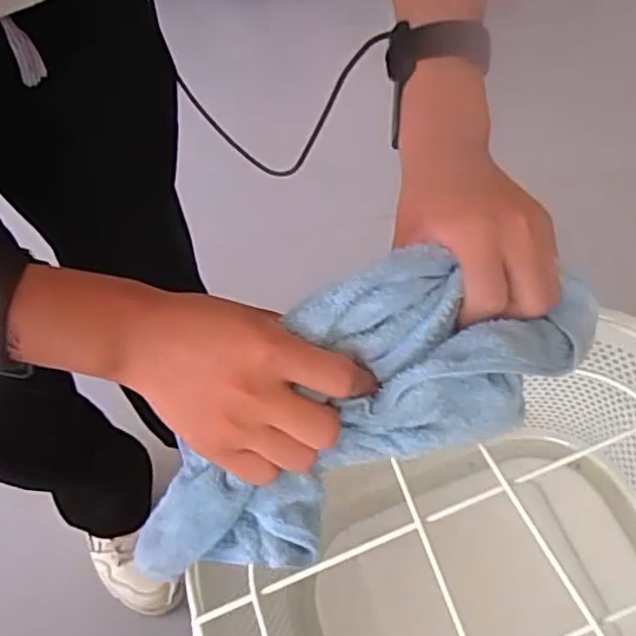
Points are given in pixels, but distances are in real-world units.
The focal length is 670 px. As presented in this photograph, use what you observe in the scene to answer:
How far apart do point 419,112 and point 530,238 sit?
0.102 metres

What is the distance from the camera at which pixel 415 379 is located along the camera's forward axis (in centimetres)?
33.2

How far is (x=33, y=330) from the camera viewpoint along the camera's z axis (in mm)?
334

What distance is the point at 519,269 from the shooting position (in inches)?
13.85

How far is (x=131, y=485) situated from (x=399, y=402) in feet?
2.408

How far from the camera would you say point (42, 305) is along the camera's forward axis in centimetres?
33.5

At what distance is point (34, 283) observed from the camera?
336 mm

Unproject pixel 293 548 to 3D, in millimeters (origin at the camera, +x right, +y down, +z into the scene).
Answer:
(-12, 119, 349)

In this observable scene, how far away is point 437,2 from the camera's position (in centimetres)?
41.1

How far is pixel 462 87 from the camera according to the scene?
1.296ft

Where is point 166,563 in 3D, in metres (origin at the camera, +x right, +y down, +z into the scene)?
(-0.077, 0.125, 0.342)

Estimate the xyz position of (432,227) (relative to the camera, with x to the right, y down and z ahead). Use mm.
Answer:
(63, -49, 369)

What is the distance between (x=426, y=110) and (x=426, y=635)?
0.357 metres

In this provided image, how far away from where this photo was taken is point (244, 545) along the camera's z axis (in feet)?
1.139

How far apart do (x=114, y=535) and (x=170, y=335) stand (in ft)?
2.323

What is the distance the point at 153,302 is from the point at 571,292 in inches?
8.87

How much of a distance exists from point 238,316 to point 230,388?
38 millimetres

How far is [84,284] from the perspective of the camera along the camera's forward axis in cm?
34.4
